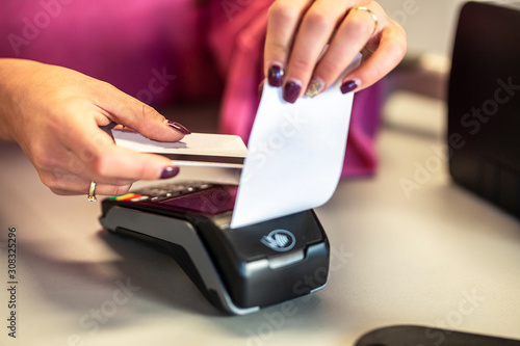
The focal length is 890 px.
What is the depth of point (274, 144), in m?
0.503
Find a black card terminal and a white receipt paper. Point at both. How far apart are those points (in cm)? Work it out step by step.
Black card terminal: at (223, 246), depth ≈ 50.8 cm
White receipt paper: at (292, 155), depth ≈ 51.3 cm
Offset in the image plane ≈ 6.6 cm
Depth offset = 51.3 − 50.8 = 0.5 cm
Straight-line distance = √(offset in the image plane² + depth offset²) = √(6.6² + 0.5²) = 6.6 cm
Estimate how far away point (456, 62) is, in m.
0.698
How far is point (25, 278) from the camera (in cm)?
55.9
